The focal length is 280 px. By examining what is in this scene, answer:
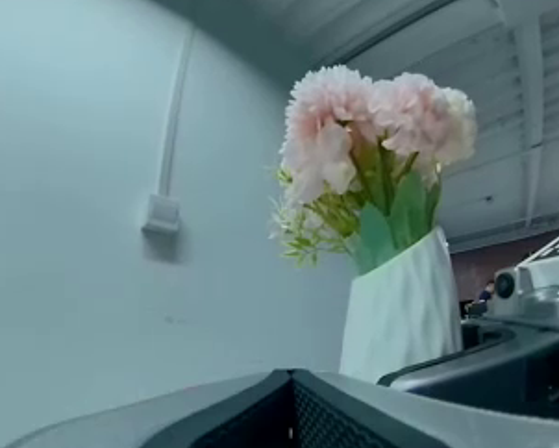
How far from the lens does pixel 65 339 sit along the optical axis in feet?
2.363

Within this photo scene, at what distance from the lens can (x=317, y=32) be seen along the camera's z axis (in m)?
1.504

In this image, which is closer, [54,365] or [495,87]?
[54,365]

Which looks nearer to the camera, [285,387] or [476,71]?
[285,387]

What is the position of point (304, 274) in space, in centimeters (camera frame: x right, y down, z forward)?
(12.3, 25.3, 136.2)

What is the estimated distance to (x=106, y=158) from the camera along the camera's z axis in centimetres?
91.6

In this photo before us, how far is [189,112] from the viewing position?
1.153 meters

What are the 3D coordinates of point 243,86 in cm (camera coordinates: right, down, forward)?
(-19.2, -71.3, 136.9)

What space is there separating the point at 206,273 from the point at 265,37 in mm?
1423

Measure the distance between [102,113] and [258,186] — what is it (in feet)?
2.344

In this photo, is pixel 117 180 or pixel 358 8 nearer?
pixel 117 180

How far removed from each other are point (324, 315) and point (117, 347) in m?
0.966

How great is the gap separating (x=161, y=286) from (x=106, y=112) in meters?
0.681

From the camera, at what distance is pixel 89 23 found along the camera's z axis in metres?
0.924

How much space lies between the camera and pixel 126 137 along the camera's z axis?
97.3 cm

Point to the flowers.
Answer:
(376, 136)

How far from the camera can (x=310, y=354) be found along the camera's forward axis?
1269 mm

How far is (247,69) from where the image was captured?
1.405 m
